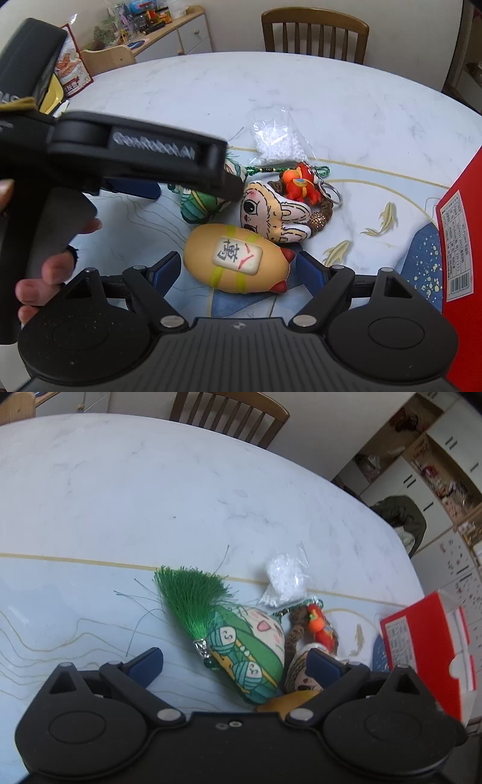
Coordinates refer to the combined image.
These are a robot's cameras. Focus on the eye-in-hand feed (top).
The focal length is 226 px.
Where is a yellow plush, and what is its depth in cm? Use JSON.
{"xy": [237, 260], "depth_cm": 13.6}
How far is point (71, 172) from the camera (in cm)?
9.0
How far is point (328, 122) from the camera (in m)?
0.26
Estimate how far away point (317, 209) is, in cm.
18.3
